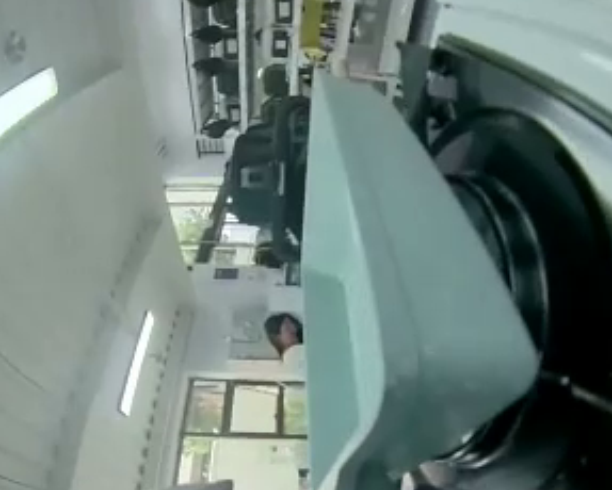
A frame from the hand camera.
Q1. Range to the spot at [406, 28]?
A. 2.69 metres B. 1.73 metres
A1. A

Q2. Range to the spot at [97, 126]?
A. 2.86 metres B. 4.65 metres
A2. A

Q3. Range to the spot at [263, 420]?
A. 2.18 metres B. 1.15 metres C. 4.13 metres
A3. C

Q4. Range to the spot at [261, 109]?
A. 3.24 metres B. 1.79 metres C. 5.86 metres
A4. A

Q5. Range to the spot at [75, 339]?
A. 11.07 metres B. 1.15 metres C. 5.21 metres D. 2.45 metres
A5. D

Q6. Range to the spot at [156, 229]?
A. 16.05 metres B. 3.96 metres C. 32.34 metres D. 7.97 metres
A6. B

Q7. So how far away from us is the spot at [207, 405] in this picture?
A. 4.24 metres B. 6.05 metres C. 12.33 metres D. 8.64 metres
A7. A

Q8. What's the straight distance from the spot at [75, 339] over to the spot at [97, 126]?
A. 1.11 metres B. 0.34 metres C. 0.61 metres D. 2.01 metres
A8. D

